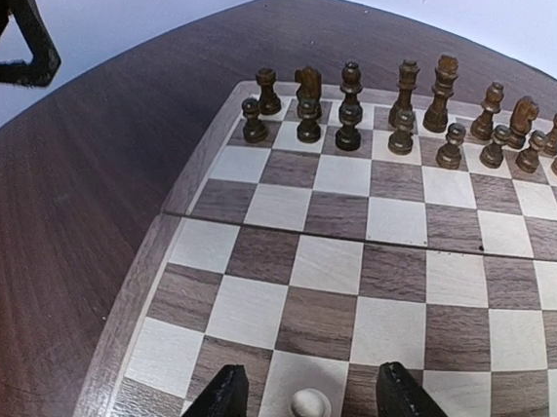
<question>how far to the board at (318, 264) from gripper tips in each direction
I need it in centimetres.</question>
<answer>0.3 centimeters to the right / 0.2 centimeters up / 6.3 centimeters forward</answer>
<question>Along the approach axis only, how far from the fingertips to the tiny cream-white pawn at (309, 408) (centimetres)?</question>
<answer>0.6 centimeters</answer>
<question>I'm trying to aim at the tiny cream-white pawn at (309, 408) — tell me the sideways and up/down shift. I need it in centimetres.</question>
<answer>0.1 centimeters to the left / 2.7 centimeters down</answer>
